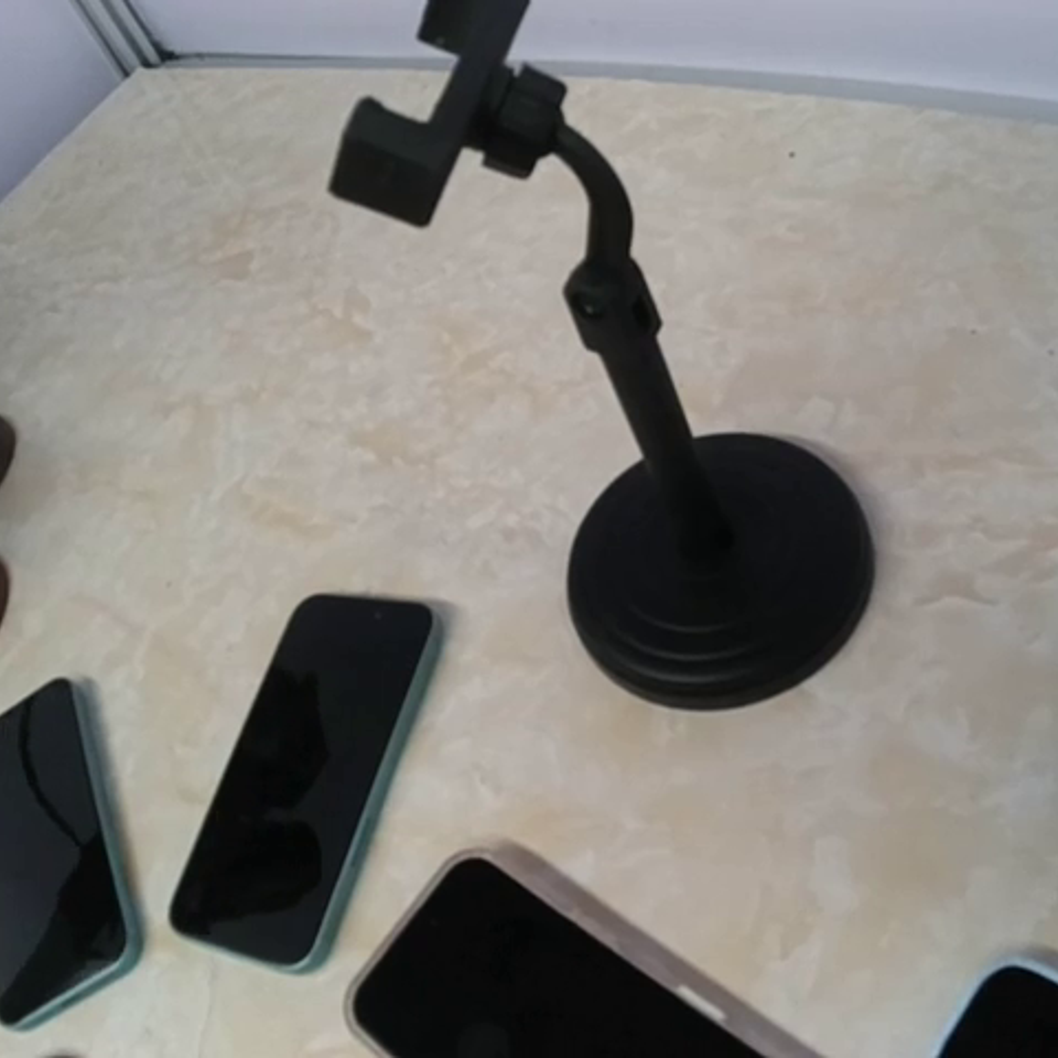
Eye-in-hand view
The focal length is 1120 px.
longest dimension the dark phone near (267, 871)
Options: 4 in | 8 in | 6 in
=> 6 in
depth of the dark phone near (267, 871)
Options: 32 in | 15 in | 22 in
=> 15 in
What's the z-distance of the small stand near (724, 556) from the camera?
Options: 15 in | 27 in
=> 15 in
